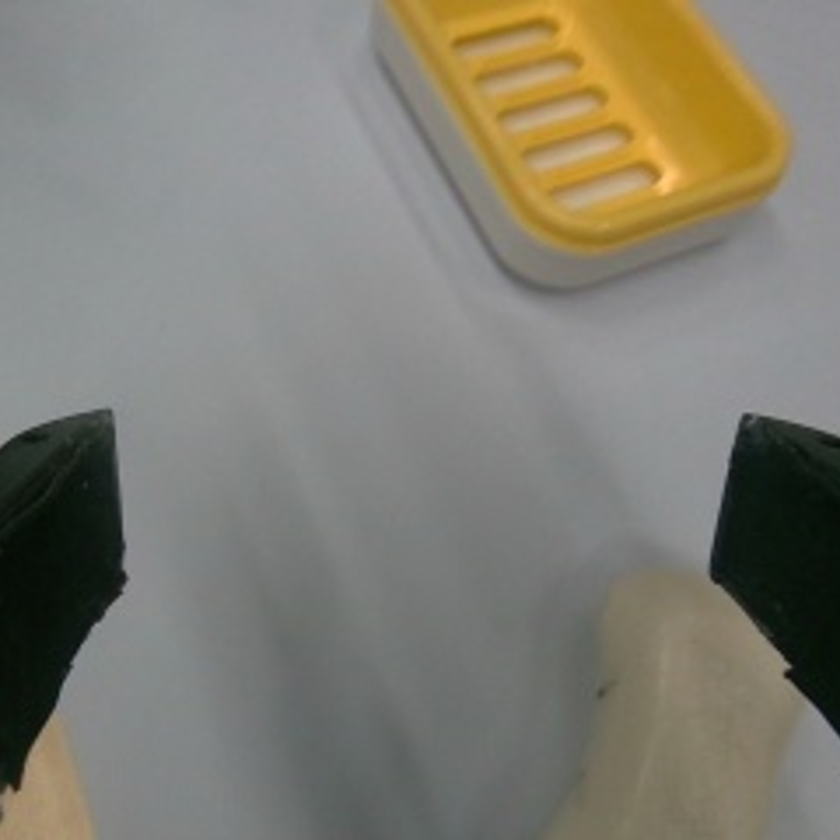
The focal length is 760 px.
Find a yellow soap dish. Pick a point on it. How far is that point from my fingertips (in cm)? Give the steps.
Where the fingertips would meet: at (401, 478), depth ≈ 11.2 cm
Yellow soap dish: at (603, 127), depth ≈ 25.7 cm
Ahead = object depth - fingertip depth = 25.7 - 11.2 = 14.5 cm
Right of the fingertips ≈ 8.0 cm
Down from the fingertips ≈ -10.8 cm
Distance = √(ahead² + right² + down²) = √(14.5² + 8.0² + (-10.8)²) = 19.8 cm
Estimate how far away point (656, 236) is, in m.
0.218
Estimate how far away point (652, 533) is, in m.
0.215
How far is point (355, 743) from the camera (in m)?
0.188
